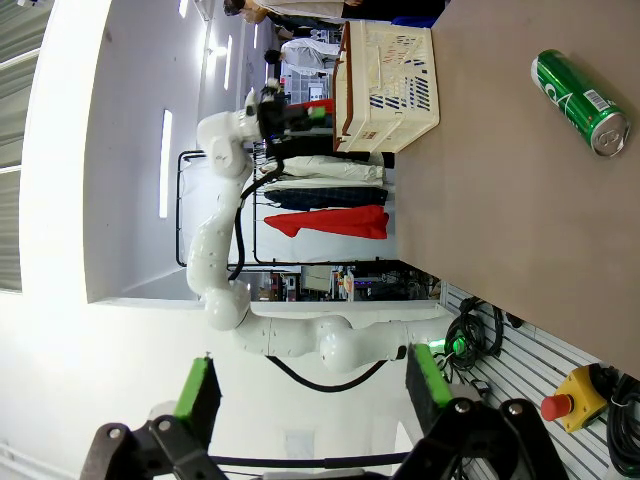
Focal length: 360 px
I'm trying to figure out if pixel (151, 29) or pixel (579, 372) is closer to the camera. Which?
Pixel (579, 372).
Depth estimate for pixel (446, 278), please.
Roughly 0.74 m.
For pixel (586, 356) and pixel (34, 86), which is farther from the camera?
Pixel (34, 86).
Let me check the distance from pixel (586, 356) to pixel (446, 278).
Roughly 0.35 m.
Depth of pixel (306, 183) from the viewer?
Roughly 2.08 m.
